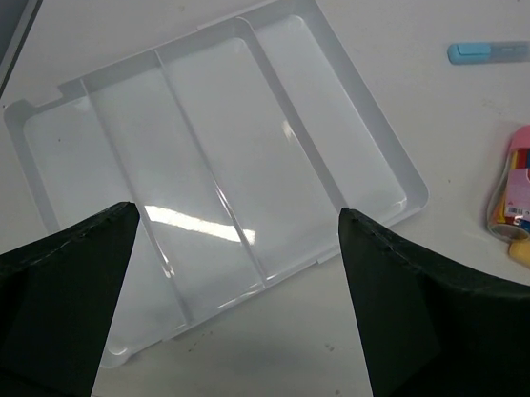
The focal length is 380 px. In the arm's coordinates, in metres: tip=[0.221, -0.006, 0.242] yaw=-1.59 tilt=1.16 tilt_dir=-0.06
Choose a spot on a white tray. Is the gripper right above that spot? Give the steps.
White tray: pixel (243, 129)
Spot straight below the gripper: (220, 252)
Error right in the image: about 0.021 m
Error up in the image: about 0.129 m
Image right, in the arm's axes = (cos(yaw), sin(yaw)) = (cos(-1.59), sin(-1.59)) = (-0.019, -1.000)
Image up, in the arm's axes = (-sin(yaw), cos(yaw)) = (1.000, -0.019)
Move = error right * image right + error up * image up = 0.021 * (-0.019, -1.000) + 0.129 * (1.000, -0.019) = (0.129, -0.023) m
New position = tip + move = (0.221, -0.006) + (0.129, -0.023) = (0.350, -0.029) m
Distance to move = sqrt(0.129^2 + (-0.023)^2) = 0.131 m
Lined up (within 0.02 m)? 0.131 >= 0.02, so no
